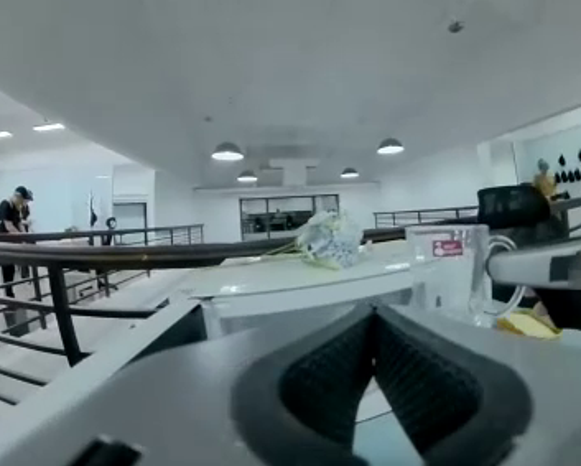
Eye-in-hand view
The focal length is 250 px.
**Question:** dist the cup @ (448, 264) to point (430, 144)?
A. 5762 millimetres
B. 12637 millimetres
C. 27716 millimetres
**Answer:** A. 5762 millimetres

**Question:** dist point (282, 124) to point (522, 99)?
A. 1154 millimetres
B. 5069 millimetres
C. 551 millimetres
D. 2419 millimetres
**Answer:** B. 5069 millimetres

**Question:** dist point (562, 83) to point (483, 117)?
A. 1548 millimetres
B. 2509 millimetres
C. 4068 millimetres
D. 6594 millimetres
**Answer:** A. 1548 millimetres

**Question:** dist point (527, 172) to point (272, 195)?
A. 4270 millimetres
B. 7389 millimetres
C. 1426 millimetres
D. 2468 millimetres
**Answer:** B. 7389 millimetres

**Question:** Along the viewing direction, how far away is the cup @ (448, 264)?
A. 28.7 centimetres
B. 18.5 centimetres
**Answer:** B. 18.5 centimetres

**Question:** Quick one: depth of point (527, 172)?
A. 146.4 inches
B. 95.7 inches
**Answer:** A. 146.4 inches

